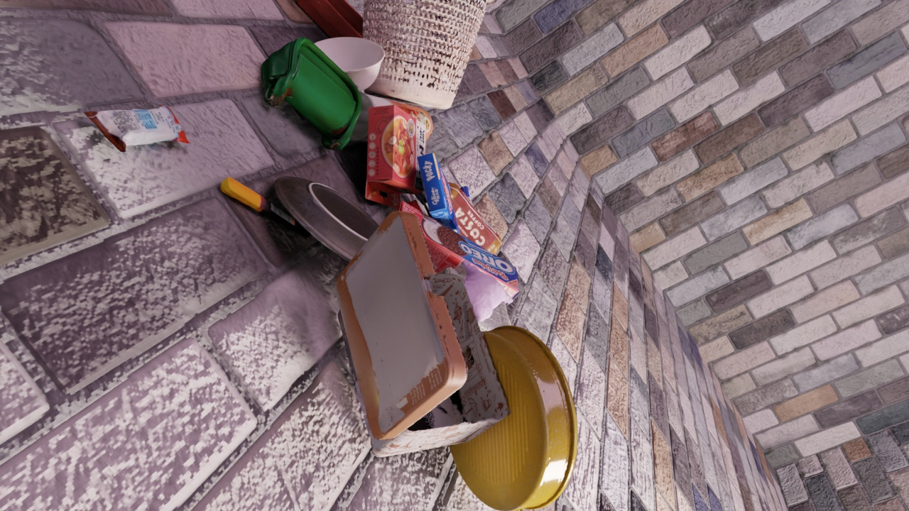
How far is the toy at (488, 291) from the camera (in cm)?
80.0
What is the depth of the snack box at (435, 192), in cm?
96.3
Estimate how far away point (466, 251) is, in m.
0.884
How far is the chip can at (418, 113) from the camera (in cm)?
102.3
